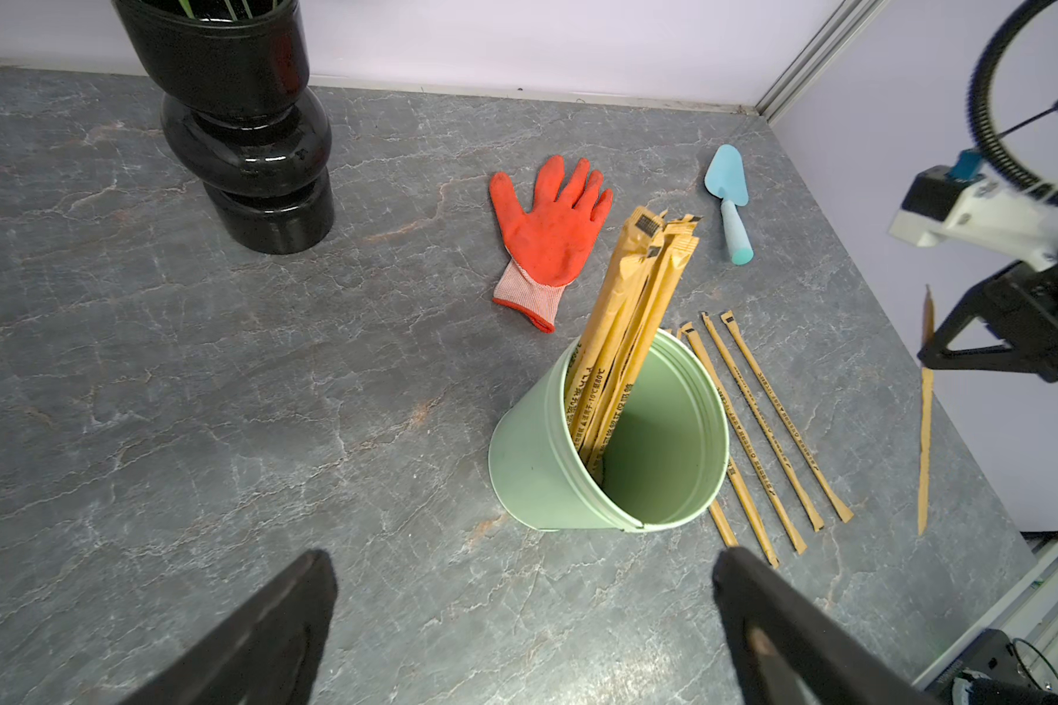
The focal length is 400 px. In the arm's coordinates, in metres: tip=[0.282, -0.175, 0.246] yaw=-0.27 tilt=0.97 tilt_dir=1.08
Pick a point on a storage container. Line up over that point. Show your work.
Storage container: pixel (534, 464)
Going straight down, the gripper lands at: (422, 564)
Gap right in the image: about 0.048 m
Gap up in the image: about 0.049 m
Image right, in the arm's axes = (cos(yaw), sin(yaw)) = (cos(-0.27), sin(-0.27)) = (0.964, -0.267)
Image up, in the arm's axes = (-sin(yaw), cos(yaw)) = (0.267, 0.964)
Move = gap right * image right + gap up * image up = 0.048 * (0.964, -0.267) + 0.049 * (0.267, 0.964) = (0.059, 0.034) m
Target = tip + move = (0.282, -0.175) + (0.059, 0.034) = (0.341, -0.141) m
Length of the move = sqrt(0.059^2 + 0.034^2) = 0.068 m
Lined up to begin with (within 0.02 m)? 0.068 >= 0.02, so no
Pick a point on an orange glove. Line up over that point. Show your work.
Orange glove: pixel (549, 225)
Going straight down, the gripper lands at: (422, 564)
Gap right in the image: about 0.105 m
Gap up in the image: about 0.311 m
Image right, in the arm's axes = (cos(yaw), sin(yaw)) = (cos(-0.27), sin(-0.27)) = (0.964, -0.267)
Image up, in the arm's axes = (-sin(yaw), cos(yaw)) = (0.267, 0.964)
Move = gap right * image right + gap up * image up = 0.105 * (0.964, -0.267) + 0.311 * (0.267, 0.964) = (0.184, 0.272) m
Target = tip + move = (0.282, -0.175) + (0.184, 0.272) = (0.466, 0.097) m
Length of the move = sqrt(0.184^2 + 0.272^2) = 0.328 m
Lined up to begin with (within 0.02 m)? 0.328 >= 0.02, so no
